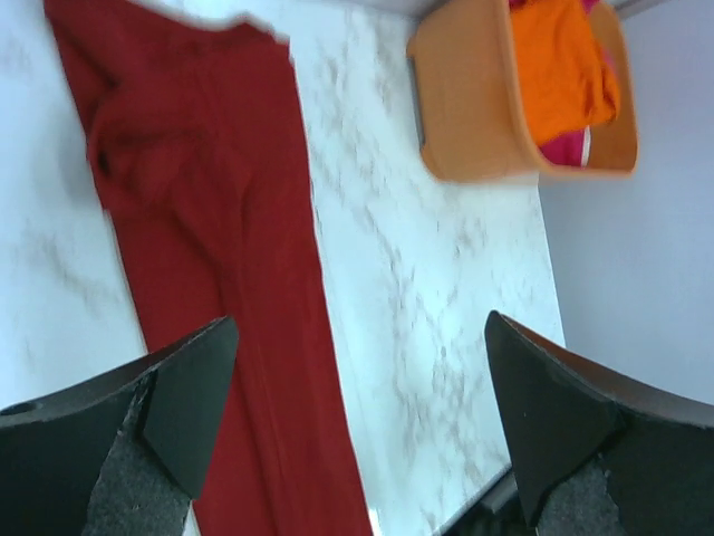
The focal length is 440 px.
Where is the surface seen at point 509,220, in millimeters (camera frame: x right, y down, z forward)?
(254, -86, 758)

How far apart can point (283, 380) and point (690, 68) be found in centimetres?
75.6

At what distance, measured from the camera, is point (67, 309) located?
1.102ft

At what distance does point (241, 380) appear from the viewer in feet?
1.340

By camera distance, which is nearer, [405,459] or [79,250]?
[79,250]

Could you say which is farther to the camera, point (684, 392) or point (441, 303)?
point (684, 392)

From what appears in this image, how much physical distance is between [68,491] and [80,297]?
0.330 meters

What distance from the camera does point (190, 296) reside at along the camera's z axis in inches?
15.00

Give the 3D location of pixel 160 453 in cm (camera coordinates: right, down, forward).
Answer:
(-4.4, 4.0, 9.3)

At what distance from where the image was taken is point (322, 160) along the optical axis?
0.507 meters

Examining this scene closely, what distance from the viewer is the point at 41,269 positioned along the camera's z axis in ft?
1.073

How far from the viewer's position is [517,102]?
1.557ft

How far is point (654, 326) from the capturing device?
78.5 centimetres

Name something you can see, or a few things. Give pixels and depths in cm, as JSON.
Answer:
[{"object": "dark red t-shirt", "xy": [212, 223], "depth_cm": 38.6}]

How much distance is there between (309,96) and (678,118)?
23.62 inches

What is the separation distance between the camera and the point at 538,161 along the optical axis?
0.496m

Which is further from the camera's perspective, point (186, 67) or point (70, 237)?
point (186, 67)

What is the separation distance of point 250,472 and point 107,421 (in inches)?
15.22
